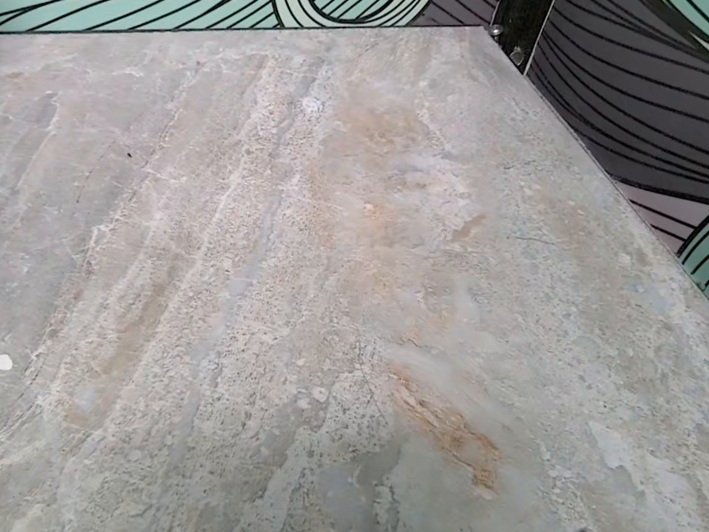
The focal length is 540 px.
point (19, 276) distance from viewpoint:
21.6 cm
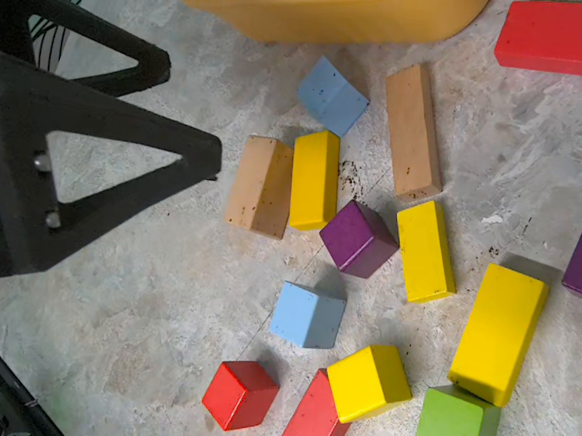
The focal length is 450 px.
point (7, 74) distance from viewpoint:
16.6 cm
